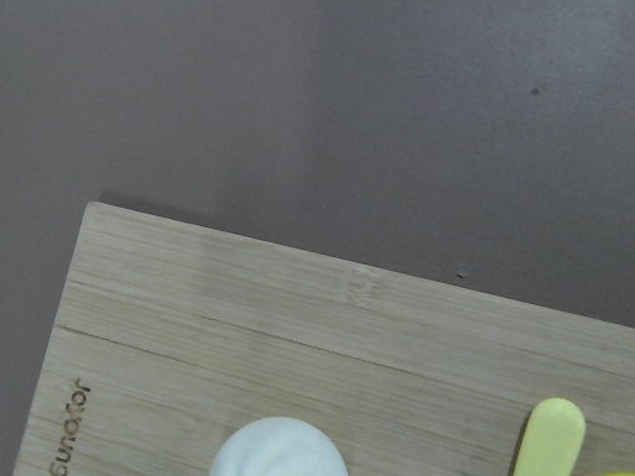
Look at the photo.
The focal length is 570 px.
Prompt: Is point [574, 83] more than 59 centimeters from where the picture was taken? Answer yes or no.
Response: No

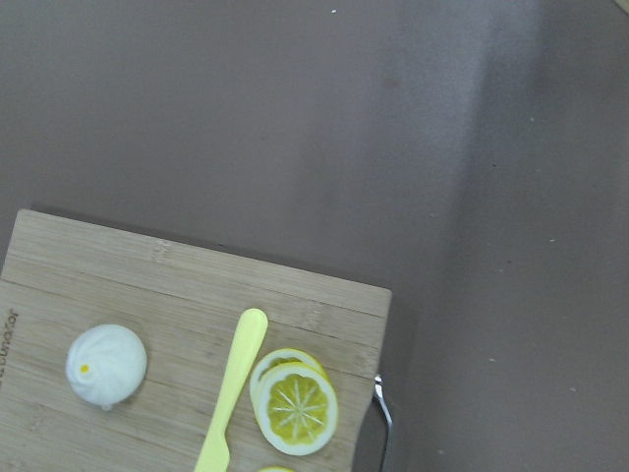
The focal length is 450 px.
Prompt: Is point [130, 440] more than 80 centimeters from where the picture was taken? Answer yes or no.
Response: No

